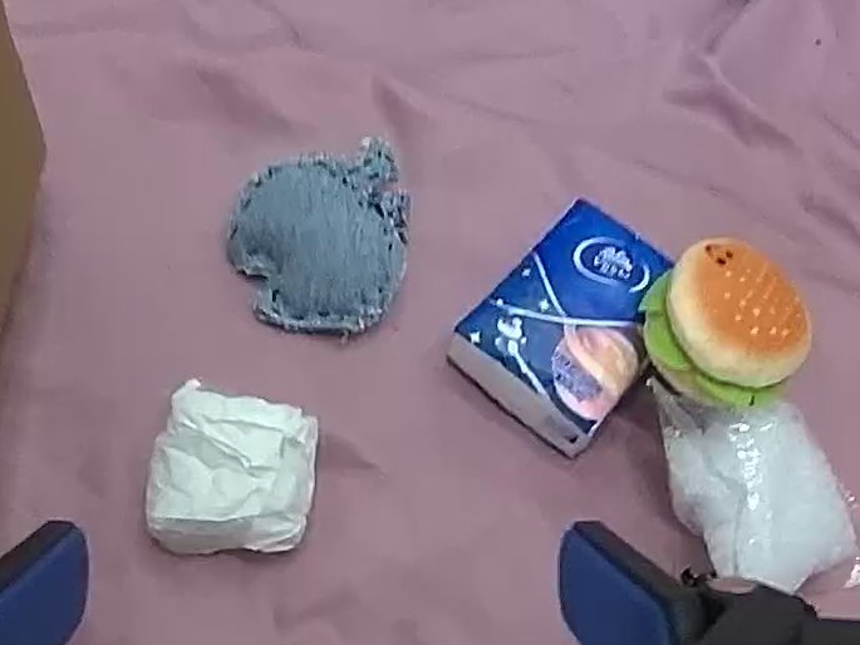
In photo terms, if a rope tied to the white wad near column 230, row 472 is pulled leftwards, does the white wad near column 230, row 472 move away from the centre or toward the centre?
away from the centre

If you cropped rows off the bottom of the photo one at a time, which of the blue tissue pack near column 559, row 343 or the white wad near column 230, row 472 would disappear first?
the white wad

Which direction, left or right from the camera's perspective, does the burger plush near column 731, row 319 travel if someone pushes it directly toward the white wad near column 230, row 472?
left

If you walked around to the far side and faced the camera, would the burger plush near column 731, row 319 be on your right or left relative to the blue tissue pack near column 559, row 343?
left

